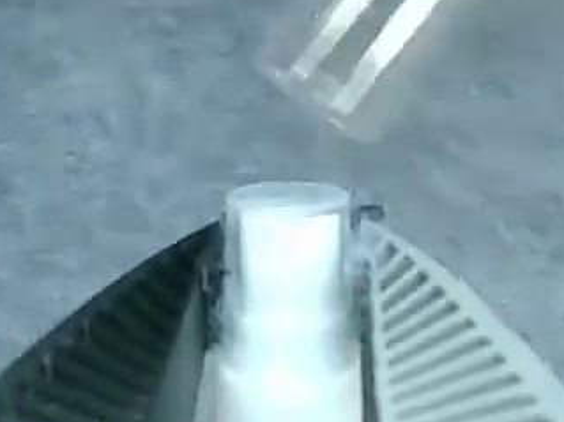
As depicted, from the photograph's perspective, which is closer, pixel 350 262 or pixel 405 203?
pixel 350 262

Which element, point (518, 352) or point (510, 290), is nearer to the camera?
point (518, 352)

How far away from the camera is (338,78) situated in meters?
0.244

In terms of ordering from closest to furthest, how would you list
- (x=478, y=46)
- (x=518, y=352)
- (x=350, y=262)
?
(x=518, y=352), (x=350, y=262), (x=478, y=46)

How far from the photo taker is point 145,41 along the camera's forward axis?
24.7 cm

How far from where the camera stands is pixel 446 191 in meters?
0.250

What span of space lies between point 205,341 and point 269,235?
0.83 inches

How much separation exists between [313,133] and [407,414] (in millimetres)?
165

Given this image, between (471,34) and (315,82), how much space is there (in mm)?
49

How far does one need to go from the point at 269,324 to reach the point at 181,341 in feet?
0.054

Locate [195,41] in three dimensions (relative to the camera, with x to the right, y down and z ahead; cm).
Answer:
(-2.7, -5.3, 24.6)

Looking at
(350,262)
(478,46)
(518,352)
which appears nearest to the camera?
(518,352)

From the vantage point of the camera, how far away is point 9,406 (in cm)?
9.2

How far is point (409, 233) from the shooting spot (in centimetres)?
25.5

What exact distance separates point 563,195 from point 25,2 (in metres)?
0.178

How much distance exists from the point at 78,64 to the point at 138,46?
21 millimetres

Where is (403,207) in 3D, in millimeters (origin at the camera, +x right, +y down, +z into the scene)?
(38, -1, 253)

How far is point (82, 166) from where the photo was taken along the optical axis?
26.1cm

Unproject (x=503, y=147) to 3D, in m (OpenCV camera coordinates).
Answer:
(0.067, -0.020, 0.245)

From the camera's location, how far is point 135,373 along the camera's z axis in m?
0.101

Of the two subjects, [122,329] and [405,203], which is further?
[405,203]

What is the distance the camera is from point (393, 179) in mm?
251

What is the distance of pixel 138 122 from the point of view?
0.255m
